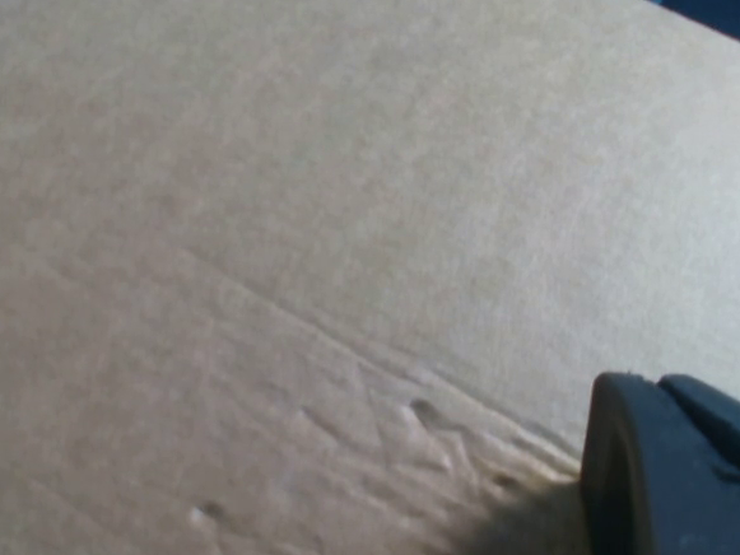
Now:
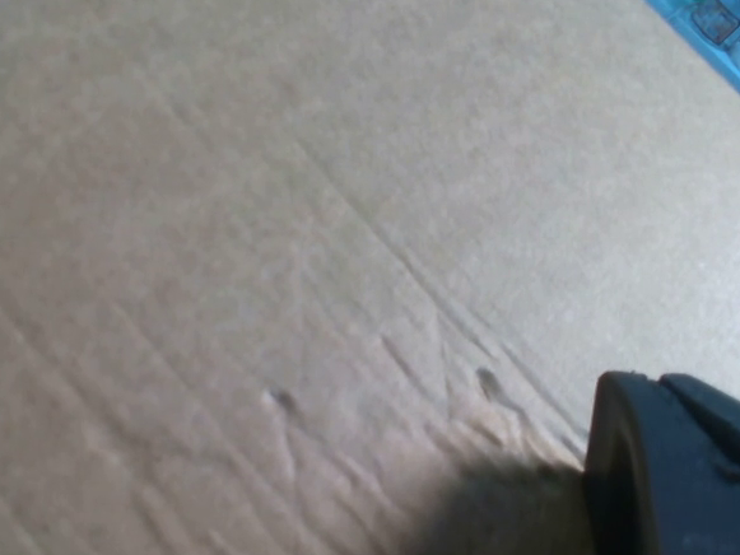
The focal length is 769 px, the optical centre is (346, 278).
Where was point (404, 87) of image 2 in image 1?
[283, 150]
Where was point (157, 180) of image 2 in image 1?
[54, 343]
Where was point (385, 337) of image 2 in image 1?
[306, 408]
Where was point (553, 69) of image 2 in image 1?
[436, 65]
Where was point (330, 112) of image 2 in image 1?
[212, 207]
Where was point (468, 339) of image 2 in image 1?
[394, 377]
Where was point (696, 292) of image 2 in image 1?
[640, 234]
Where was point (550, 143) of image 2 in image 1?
[448, 143]
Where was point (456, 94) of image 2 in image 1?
[338, 135]
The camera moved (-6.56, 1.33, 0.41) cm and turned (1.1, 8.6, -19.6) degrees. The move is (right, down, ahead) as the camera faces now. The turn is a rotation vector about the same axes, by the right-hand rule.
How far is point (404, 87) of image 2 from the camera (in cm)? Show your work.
Match in image 1: (283, 150)
Lens distortion: small
Without the rotation = (283, 150) rotated by (-1.1, -8.6, 19.6) degrees = (213, 129)
Parallax in x = 213 - 404 = -191 px
Pixels from centre = 213 - 346 = -133 px
Depth = (focal length × move right - pixels from centre × move ahead) / parallax = (769 × (-6.56) - (-133) × 0.41) / (-191) = (-5044.64 - (-54.53)) / (-191) = -4990.11 / (-191) = 26.1 cm
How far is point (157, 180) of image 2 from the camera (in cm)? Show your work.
Match in image 1: (54, 343)
Lens distortion: small
Without the rotation = (54, 343) rotated by (-1.1, -8.6, 19.6) degrees = (-93, 233)
Parallax in x = -93 - 157 = -250 px
Pixels from centre = -93 - 346 = -439 px
Depth = (focal length × move right - pixels from centre × move ahead) / parallax = (769 × (-6.56) - (-439) × 0.41) / (-250) = (-5044.64 - (-179.99)) / (-250) = -4864.65 / (-250) = 19.5 cm
